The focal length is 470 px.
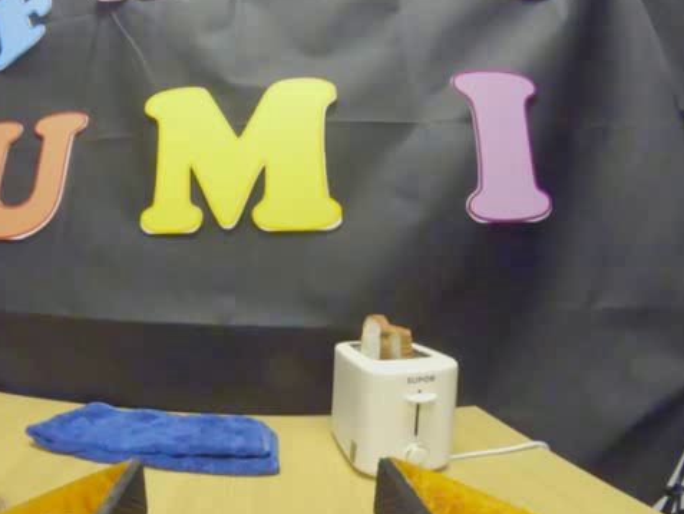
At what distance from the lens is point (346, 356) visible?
24.48 inches

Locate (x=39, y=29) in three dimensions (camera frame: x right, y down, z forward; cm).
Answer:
(-69.2, -64.1, 78.4)

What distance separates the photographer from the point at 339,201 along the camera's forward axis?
75.7 cm

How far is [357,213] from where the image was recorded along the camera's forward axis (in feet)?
2.471

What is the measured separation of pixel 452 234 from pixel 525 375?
31.6 centimetres

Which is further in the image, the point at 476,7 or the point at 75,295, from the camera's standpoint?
the point at 476,7

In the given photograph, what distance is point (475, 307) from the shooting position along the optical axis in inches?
29.62

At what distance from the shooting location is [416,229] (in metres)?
0.741

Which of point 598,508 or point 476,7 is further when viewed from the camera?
point 476,7

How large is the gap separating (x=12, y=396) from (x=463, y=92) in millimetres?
1060

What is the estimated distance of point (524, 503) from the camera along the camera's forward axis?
1.368 ft

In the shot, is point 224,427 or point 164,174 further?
point 164,174

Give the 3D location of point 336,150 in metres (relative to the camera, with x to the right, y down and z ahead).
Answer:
(-0.006, -0.206, 0.760)

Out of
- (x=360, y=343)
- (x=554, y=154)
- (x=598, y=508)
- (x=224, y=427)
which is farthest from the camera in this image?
(x=554, y=154)

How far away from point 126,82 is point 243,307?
1.834ft

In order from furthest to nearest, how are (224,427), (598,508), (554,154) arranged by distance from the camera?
(554,154) > (224,427) > (598,508)

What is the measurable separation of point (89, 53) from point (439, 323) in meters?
0.937

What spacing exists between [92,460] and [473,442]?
0.548 m

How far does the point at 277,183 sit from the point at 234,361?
35.1 centimetres

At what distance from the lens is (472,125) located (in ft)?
2.438

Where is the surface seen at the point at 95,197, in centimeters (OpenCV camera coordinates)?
(-45.2, -13.0, 75.1)

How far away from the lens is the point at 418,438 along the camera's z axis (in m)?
0.510

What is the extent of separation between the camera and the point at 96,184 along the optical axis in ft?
2.473
